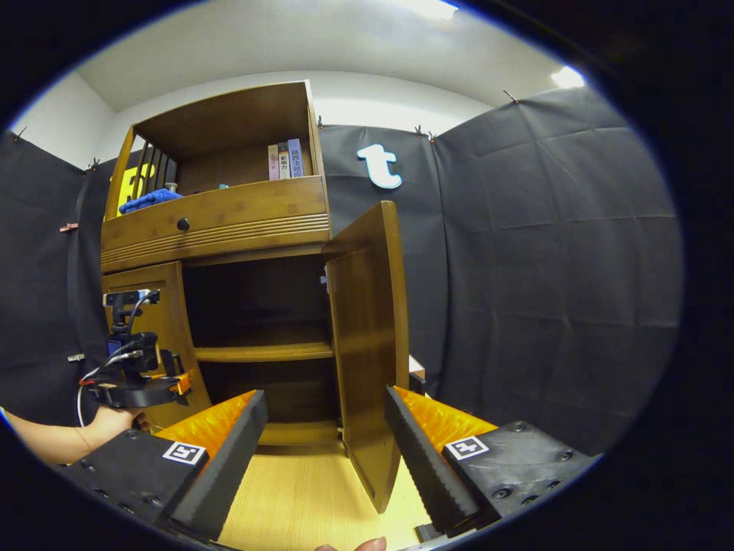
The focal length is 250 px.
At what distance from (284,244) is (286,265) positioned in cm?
42.1

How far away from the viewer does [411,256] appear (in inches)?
43.63

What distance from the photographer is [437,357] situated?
1.171m

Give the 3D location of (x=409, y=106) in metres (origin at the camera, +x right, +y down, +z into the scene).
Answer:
(0.340, -1.215, 1.214)

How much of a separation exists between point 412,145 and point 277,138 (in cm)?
73.8

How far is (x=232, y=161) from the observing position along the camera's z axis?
0.764m

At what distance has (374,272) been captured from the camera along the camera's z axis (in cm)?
19.1

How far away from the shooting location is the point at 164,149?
568 mm

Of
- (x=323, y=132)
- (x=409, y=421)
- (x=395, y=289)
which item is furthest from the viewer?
(x=323, y=132)

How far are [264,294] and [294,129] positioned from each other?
2.324ft

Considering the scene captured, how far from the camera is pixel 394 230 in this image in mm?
161

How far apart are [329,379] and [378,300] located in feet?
2.540

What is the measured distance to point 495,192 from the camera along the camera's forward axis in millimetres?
902

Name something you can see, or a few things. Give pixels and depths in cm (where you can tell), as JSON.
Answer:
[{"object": "light wooden floor", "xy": [296, 497]}, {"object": "round knob", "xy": [183, 224], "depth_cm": 36.1}]

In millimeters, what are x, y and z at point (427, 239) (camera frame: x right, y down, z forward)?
(290, -190, 1136)

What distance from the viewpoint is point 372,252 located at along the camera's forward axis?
0.188 m

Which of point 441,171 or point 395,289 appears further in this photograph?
point 441,171

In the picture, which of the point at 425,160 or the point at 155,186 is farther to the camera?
the point at 425,160
